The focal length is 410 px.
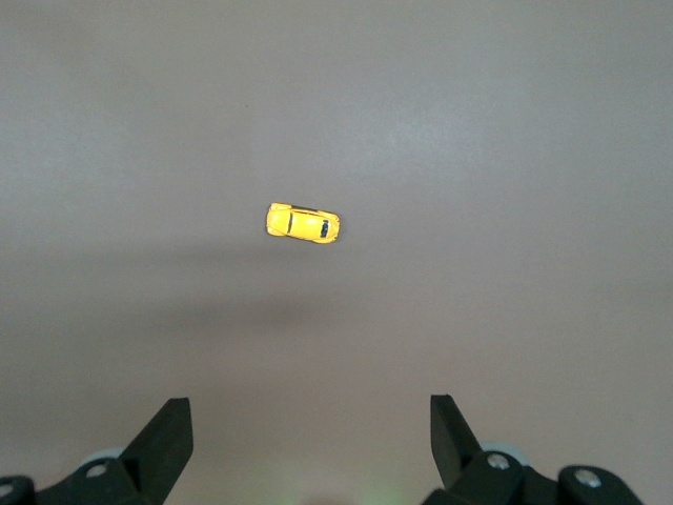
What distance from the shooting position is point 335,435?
0.672 m

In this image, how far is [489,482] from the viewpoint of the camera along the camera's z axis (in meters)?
0.097

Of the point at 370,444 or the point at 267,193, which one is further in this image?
the point at 370,444

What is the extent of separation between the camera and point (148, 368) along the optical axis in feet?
2.164

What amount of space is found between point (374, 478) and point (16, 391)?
616mm

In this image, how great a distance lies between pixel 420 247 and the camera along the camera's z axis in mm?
619

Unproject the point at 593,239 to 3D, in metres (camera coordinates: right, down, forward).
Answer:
(0.385, -0.022, 0.611)

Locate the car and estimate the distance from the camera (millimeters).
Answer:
(303,223), 572 millimeters

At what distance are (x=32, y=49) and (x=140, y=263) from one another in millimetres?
341

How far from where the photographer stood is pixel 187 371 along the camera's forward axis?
2.162 ft

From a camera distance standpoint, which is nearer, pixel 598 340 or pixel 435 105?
pixel 435 105

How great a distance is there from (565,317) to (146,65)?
73.5 centimetres

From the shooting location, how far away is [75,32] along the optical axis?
1.900 feet

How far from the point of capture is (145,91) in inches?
23.23

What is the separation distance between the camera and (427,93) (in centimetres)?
58.3

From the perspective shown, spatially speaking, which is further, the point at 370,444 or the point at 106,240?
the point at 370,444

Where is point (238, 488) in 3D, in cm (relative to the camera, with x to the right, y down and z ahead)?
(-17.4, 40.3, 69.3)

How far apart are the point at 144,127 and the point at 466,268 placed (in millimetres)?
527
